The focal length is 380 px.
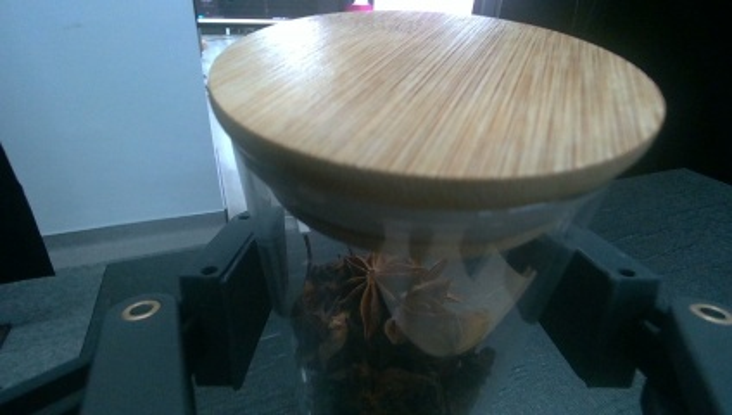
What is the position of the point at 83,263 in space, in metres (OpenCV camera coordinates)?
(-1.152, 0.226, 1.515)

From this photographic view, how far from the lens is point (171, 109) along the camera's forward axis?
5.047ft

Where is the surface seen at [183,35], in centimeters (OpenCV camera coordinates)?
(-72.3, -68.3, 147.4)

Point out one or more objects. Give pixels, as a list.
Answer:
- round bamboo lid (432, 104)

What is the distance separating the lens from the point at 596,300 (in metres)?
0.071

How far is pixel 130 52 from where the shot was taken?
141.0 centimetres

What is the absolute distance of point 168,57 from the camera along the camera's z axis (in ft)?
4.839

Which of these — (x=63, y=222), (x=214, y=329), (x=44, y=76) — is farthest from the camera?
(x=63, y=222)

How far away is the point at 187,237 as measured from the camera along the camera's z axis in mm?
1730

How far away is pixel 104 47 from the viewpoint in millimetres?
1368

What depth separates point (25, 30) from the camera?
4.131 ft

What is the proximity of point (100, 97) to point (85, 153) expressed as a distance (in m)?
0.231

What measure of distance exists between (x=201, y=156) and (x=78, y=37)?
1.901 feet

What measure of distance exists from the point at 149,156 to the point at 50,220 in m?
0.470

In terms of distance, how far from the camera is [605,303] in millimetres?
69

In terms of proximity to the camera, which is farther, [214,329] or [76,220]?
[76,220]

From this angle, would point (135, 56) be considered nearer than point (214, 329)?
No

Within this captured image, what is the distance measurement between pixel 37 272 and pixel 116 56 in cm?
81.1
